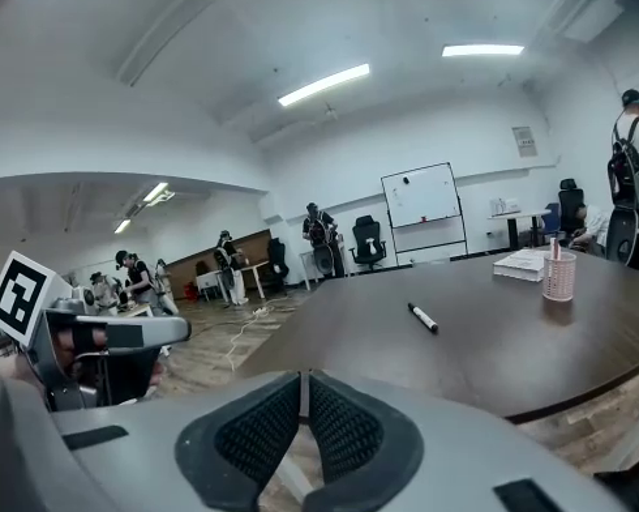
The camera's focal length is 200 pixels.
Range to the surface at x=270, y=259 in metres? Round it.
4.1
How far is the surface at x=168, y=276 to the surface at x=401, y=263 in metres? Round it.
6.8
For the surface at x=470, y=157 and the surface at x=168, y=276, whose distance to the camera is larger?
surface at x=168, y=276
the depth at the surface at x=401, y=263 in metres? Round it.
3.5
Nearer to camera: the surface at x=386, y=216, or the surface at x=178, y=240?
surface at x=386, y=216
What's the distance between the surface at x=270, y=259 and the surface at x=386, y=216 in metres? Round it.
2.5
